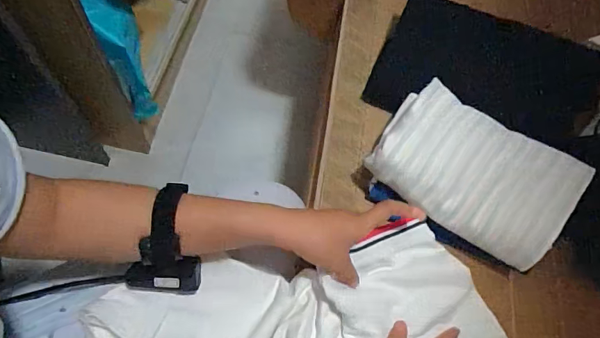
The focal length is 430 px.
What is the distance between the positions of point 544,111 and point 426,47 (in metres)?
0.195

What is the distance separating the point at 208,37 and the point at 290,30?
0.679ft

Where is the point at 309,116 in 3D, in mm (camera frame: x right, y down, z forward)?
(22, -125, 1028)

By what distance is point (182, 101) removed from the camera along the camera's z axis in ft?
3.498

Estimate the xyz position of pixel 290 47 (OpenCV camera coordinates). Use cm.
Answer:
(-2.3, -29.1, 103.3)

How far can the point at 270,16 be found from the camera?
40.68 inches

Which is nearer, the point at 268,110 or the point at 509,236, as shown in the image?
the point at 509,236

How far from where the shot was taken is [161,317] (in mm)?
453

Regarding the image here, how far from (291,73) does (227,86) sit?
0.163 meters

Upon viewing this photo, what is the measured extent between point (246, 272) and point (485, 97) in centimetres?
42.9

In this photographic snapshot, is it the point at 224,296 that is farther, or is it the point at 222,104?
the point at 222,104

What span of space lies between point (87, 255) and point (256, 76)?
73.2cm

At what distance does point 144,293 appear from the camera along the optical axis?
453 mm

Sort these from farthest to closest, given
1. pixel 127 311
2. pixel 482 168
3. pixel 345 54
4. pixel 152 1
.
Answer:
pixel 152 1, pixel 345 54, pixel 482 168, pixel 127 311

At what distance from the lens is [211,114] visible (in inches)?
41.75

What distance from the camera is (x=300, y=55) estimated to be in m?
1.022

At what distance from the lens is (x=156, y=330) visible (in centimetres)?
44.9

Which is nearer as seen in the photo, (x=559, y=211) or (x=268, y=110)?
(x=559, y=211)

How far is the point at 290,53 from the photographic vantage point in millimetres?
1034

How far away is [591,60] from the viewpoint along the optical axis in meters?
0.589

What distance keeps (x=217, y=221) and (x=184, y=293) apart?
105 millimetres

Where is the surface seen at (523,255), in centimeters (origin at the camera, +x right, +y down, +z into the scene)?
(25.0, 9.7, 48.1)

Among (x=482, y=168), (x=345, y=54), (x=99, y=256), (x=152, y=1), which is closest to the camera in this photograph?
(x=99, y=256)
